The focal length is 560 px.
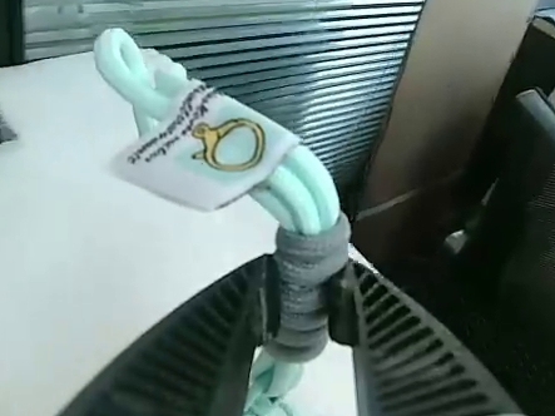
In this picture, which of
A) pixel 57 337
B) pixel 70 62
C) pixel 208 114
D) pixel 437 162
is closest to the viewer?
pixel 208 114

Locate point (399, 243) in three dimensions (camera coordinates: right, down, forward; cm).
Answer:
(33.4, 9.9, 153.5)

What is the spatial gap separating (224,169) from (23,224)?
43.0 cm

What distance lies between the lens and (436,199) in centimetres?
152.8

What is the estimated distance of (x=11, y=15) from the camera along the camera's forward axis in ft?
2.05

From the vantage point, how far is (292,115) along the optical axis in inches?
41.86

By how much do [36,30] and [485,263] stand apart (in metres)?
0.64

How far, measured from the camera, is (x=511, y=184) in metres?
0.64

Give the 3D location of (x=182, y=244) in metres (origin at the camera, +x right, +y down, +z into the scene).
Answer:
(-0.087, 0.034, 0.529)

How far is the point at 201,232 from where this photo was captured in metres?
0.54

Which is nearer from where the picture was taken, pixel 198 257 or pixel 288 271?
pixel 288 271

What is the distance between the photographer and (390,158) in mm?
1245

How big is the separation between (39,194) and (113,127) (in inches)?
4.74

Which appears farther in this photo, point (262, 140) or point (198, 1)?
point (198, 1)

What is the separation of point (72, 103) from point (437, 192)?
3.608ft

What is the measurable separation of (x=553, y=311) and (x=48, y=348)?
0.58m

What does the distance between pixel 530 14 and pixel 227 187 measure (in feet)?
4.46

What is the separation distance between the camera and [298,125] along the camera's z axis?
109.2cm

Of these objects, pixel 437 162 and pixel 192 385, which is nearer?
pixel 192 385

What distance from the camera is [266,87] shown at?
974 millimetres

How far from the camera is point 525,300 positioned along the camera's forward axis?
2.402 ft

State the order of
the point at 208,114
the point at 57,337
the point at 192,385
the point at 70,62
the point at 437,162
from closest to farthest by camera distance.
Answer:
the point at 192,385 < the point at 208,114 < the point at 57,337 < the point at 70,62 < the point at 437,162

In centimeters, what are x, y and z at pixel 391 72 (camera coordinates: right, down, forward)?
(23.6, -28.3, 114.8)
